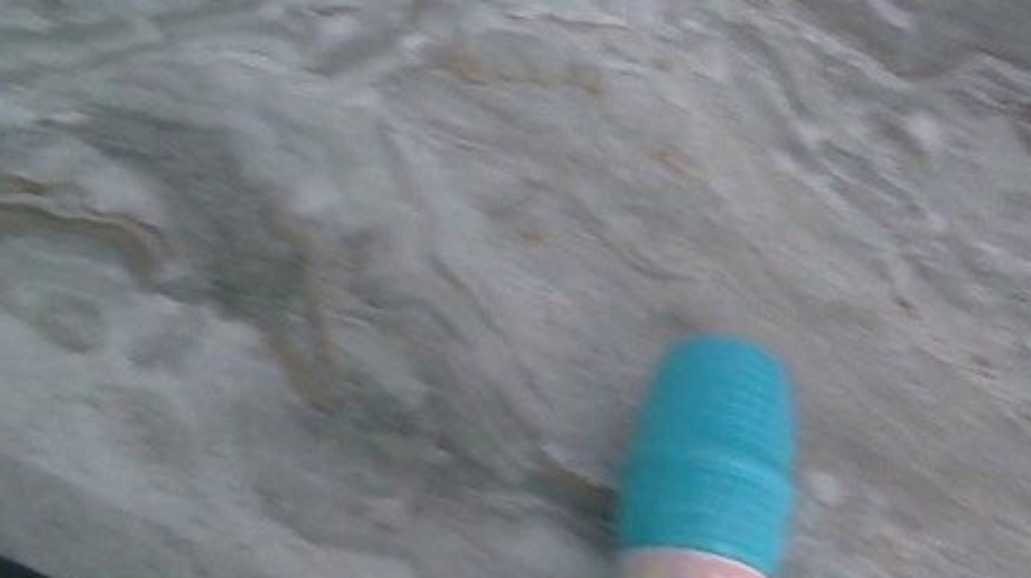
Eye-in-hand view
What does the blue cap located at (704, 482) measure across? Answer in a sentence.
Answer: That'd be about 4.0 centimeters.
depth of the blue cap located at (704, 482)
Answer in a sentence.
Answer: I'd estimate 22.1 centimeters.
